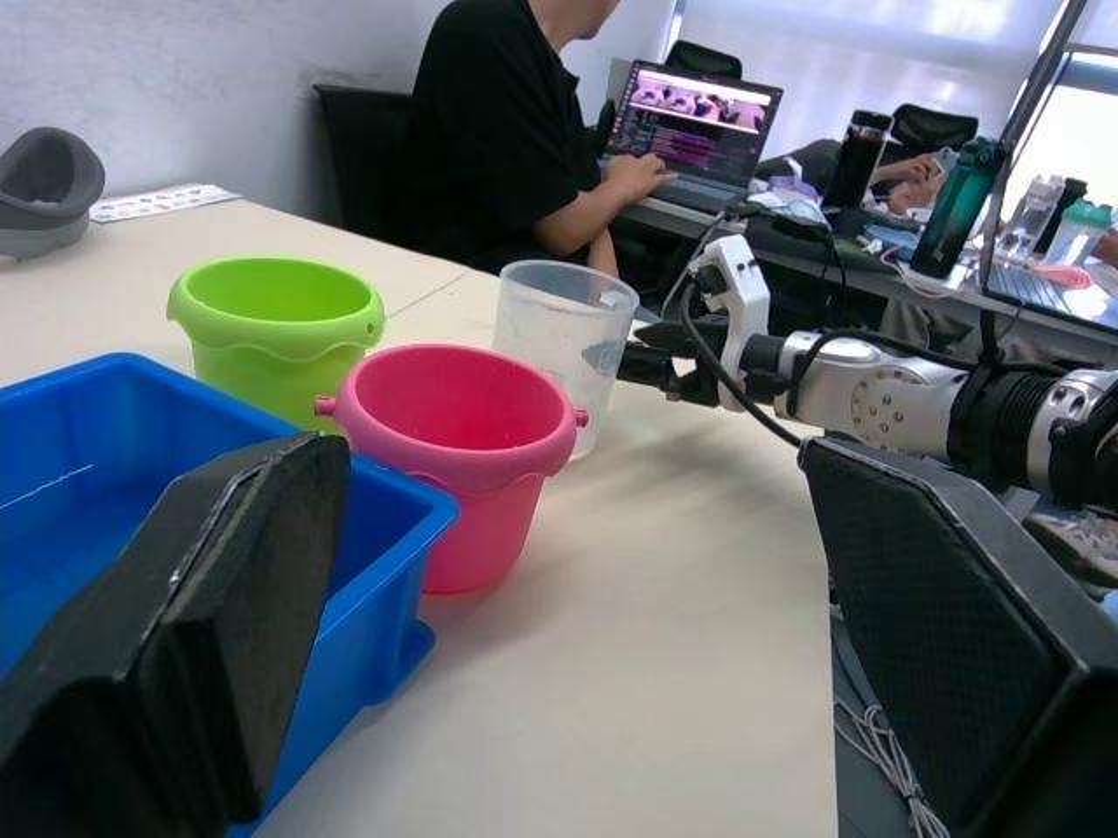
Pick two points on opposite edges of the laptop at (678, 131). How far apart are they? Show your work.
True size ~ 32.5 cm
Edges: (618, 114), (760, 156)
Size in the image = sqrt((760 - 618)**2 + (156 - 114)**2) = 148 px
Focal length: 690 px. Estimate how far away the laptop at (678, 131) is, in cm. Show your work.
Distance = focal length * true size / size in the image = 690 * 32.5 / 148 = 151.5 cm
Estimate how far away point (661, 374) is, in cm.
49.2
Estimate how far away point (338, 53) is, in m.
0.970
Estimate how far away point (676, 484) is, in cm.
47.9
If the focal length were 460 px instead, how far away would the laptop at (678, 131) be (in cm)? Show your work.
Distance = focal length * true size / size in the image = 460 * 32.5 / 148 = 101.0 cm
